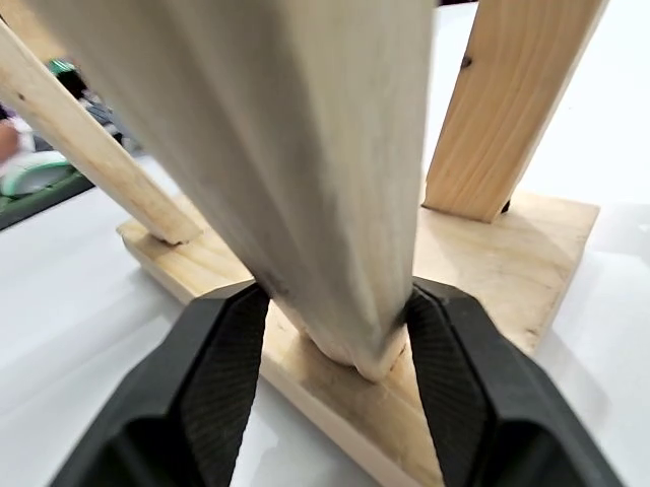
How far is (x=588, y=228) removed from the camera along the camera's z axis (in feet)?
0.47

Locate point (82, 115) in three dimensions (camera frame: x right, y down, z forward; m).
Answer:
(-0.120, -0.073, 0.147)

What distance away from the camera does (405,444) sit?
3.52 inches

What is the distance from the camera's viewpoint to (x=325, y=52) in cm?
3.4

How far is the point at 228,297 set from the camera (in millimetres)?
74

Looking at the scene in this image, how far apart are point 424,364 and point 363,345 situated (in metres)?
0.02

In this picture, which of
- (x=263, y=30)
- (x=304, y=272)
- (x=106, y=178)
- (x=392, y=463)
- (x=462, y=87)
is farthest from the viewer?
(x=106, y=178)

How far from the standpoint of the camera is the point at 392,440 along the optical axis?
0.09 meters

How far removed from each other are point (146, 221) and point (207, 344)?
5.80 inches

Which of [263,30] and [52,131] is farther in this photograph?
[52,131]

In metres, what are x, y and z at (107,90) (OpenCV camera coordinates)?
(-0.032, -0.025, 0.044)

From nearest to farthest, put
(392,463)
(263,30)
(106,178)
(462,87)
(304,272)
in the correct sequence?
(263,30) < (304,272) < (392,463) < (462,87) < (106,178)

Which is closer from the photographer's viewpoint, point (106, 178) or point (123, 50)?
point (123, 50)

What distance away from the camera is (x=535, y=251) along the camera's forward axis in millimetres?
135

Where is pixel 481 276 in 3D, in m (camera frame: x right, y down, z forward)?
(0.064, 0.004, 0.130)

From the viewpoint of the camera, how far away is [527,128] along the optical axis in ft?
0.41

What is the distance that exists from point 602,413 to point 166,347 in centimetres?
13.4

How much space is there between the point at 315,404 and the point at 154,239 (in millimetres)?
150

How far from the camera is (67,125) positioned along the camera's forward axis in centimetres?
14.2

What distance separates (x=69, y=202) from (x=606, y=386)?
1.713ft

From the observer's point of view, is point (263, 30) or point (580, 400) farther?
point (580, 400)

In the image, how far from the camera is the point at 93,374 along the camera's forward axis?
0.555 ft

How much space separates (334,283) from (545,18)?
0.12 metres
